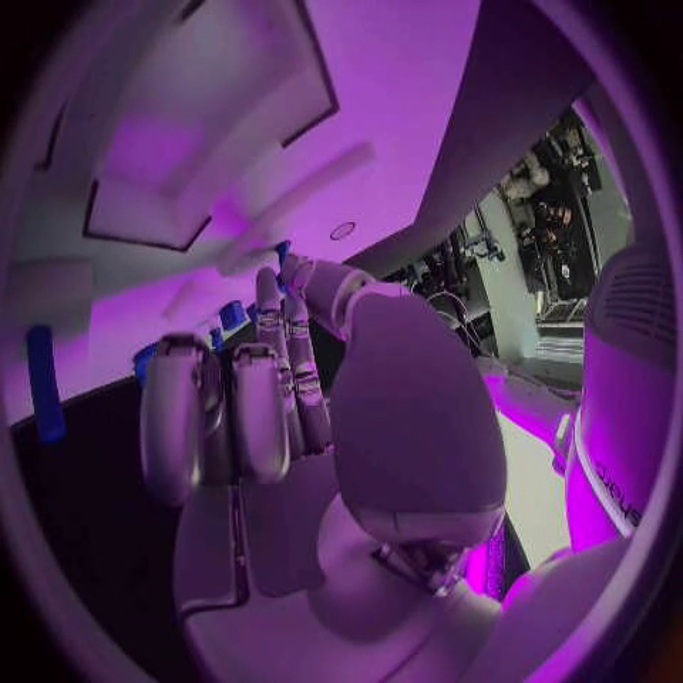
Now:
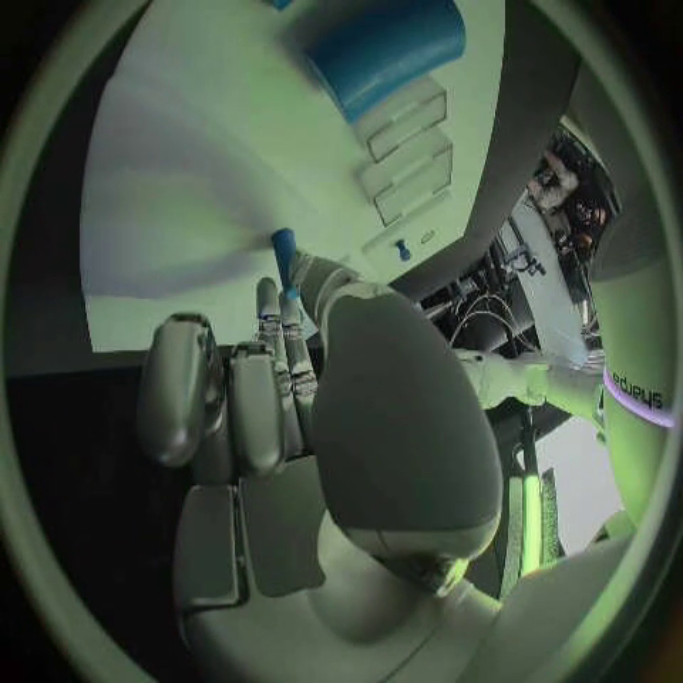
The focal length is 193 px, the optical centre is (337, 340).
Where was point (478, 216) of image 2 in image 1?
[438, 200]
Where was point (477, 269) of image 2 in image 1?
[432, 252]
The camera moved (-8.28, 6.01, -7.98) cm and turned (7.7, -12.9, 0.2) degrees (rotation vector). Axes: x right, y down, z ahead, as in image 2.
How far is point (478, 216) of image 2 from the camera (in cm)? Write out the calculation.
Same point in image 1: (438, 200)
Lens distortion: too large to triangulate
Estimated depth ≈ 24.4 cm
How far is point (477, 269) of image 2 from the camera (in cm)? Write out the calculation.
Same point in image 1: (432, 252)
Lens distortion: too large to triangulate
Estimated depth ≈ 58.9 cm
